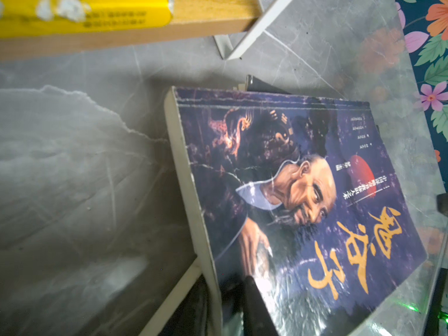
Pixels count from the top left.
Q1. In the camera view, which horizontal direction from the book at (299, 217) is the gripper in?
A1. Left.

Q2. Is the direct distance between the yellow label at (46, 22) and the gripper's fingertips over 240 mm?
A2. No.

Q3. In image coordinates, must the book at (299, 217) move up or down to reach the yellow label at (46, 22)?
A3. Up.

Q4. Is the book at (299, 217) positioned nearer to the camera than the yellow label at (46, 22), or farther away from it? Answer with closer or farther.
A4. Farther.

